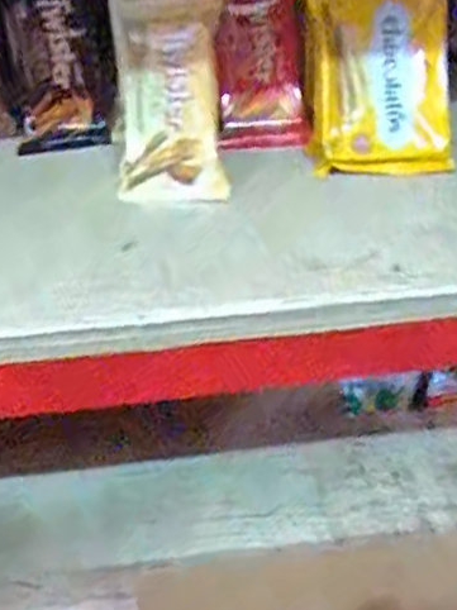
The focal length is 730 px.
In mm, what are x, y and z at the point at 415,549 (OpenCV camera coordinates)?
(137, 181, 545)

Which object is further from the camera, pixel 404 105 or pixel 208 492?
pixel 208 492

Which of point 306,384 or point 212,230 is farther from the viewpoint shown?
point 306,384

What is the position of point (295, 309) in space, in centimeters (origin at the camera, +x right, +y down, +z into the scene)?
(3.8, 0.3, 42.5)

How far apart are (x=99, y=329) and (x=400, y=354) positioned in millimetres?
574

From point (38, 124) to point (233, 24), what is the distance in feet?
0.544

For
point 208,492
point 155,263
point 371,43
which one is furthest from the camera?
point 208,492

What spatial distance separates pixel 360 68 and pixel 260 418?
1.582ft

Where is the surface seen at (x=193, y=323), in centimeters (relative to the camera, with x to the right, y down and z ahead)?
(-2.0, 1.0, 41.1)

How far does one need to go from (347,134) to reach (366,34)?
0.070m

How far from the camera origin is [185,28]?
0.509 meters

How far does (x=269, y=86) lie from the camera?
1.843ft

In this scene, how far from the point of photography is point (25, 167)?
55.9 cm

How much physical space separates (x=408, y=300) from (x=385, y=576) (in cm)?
22.7

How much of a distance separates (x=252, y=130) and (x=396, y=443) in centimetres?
49.4

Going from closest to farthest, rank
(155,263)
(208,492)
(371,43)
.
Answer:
(155,263) → (371,43) → (208,492)

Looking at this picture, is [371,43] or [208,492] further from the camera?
[208,492]

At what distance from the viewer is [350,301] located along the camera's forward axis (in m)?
0.433

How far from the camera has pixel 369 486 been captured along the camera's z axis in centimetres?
85.0

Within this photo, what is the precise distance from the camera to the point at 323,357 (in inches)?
34.99

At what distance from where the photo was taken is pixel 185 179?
0.511 m

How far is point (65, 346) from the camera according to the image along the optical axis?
409mm

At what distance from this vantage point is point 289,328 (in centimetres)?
43.3
